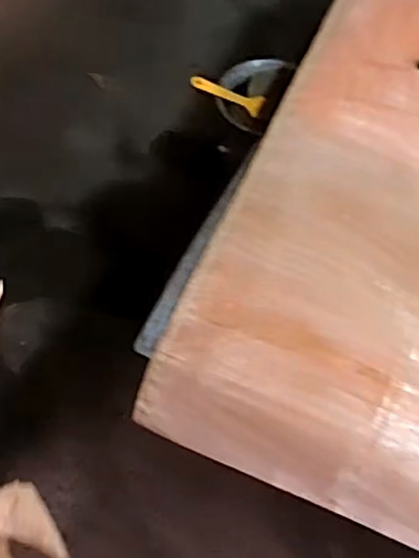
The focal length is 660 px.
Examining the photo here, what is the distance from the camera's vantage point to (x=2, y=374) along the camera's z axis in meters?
1.57

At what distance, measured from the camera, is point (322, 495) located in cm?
80.5

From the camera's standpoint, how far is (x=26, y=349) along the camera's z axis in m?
1.58

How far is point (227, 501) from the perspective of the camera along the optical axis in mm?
1440

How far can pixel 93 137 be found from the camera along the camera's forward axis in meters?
2.13

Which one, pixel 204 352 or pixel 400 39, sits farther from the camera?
pixel 400 39

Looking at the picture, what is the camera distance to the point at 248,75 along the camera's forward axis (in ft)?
3.94

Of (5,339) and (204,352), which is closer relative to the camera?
(204,352)

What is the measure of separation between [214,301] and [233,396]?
127 mm

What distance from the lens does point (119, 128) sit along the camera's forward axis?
2180mm

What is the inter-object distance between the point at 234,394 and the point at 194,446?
85 mm

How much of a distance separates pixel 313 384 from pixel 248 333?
0.10m

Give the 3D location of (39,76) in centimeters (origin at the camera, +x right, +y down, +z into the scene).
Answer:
(-66.2, -78.1, 262.3)

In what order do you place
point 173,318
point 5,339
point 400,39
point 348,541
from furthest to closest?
point 5,339 > point 348,541 > point 400,39 > point 173,318

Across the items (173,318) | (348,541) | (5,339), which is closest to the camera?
(173,318)

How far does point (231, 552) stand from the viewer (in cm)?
141.0

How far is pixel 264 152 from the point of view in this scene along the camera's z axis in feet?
3.26

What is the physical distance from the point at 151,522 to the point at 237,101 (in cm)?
91.6

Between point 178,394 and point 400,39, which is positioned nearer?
point 178,394

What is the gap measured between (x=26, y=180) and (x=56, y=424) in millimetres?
1476

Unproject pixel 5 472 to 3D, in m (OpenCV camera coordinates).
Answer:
(-0.487, 0.461, 1.502)

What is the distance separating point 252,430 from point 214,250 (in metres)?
0.25

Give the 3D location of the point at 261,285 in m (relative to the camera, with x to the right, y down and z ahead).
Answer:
(0.068, 0.011, 0.882)
